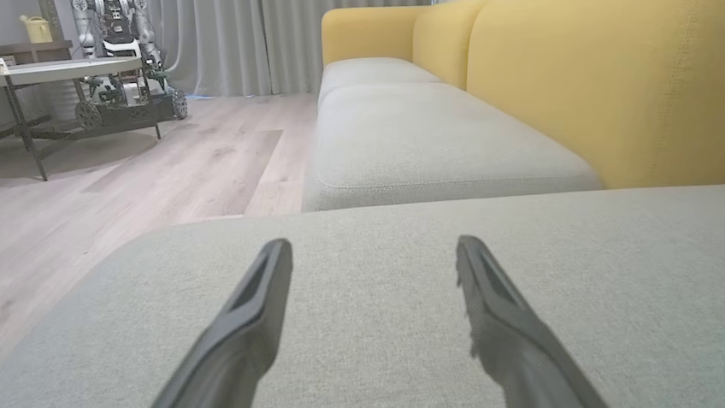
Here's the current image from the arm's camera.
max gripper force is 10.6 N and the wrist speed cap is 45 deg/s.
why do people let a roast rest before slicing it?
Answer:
resting lets the juices settle back into the meat so it stays moist when cut.
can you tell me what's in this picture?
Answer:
a gripper is held over a light grey cushioned seat, with a yellow-backed sofa, a wood-look floor, grey curtains, and a wheeled machine by a table in the background.
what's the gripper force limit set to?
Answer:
the gripper force limit is 10.6 N.
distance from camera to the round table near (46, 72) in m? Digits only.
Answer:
1.77
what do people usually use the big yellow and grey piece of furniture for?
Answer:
sitting or lounging on
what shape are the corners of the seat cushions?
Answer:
the corners of the seat cushions are rounded.
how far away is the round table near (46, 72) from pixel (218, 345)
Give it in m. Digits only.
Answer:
2.24
